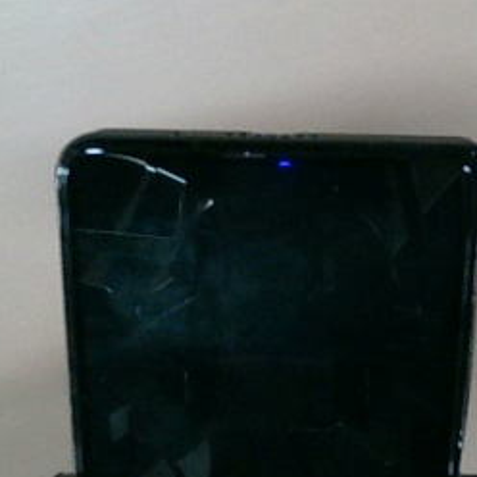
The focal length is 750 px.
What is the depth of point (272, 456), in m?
0.143
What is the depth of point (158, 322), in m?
0.138
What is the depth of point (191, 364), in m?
0.140
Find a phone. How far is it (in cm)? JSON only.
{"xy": [272, 289], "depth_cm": 13.7}
